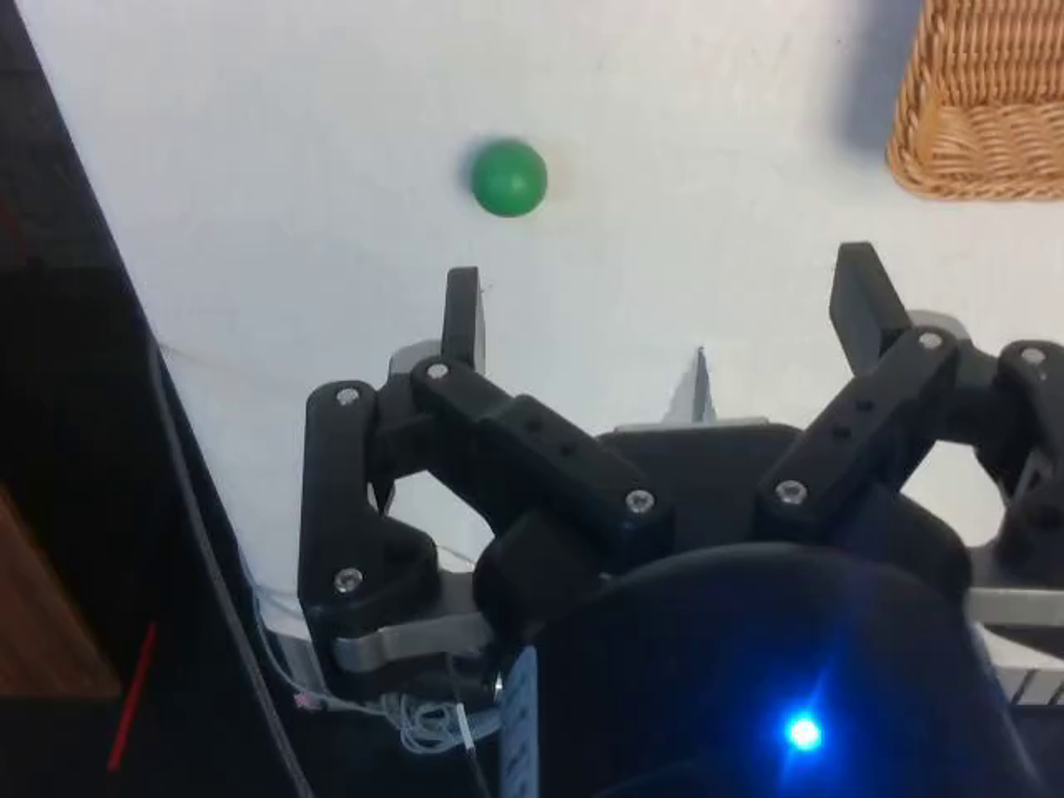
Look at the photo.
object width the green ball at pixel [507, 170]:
41 mm
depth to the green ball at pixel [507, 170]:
561 mm
